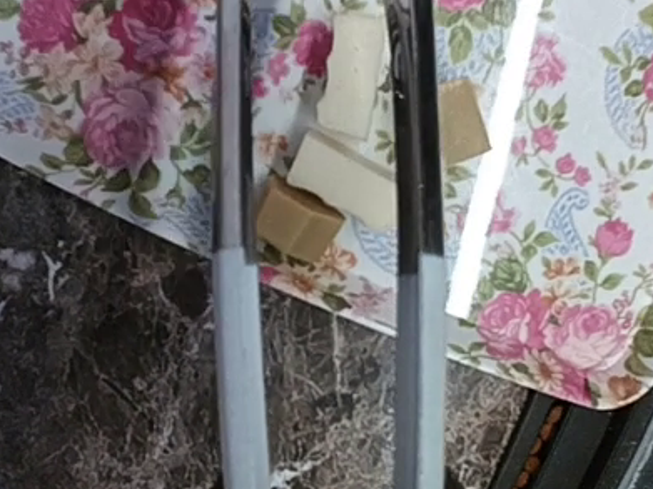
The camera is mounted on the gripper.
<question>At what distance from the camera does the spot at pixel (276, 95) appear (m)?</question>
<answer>0.175 metres.</answer>
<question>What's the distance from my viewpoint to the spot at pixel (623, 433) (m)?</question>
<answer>0.205 metres.</answer>
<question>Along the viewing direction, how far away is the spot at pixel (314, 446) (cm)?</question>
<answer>20.2 centimetres.</answer>
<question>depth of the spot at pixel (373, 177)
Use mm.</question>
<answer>160 millimetres.</answer>
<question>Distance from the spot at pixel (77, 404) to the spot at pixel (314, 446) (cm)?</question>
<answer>9.0 centimetres.</answer>
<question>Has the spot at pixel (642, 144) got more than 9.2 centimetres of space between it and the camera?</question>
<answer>Yes.</answer>
